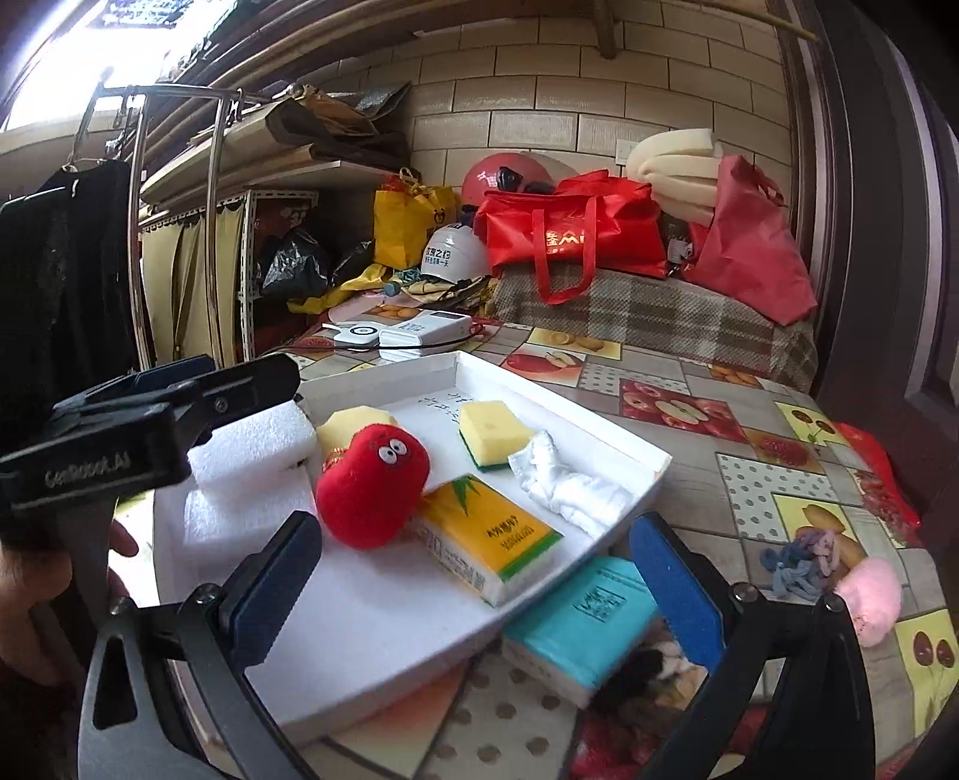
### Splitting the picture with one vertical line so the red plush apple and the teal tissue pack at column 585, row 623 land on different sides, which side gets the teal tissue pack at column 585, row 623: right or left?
right

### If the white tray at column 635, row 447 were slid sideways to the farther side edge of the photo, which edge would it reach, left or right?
left

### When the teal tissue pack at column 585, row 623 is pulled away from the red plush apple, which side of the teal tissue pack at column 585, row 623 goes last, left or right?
left

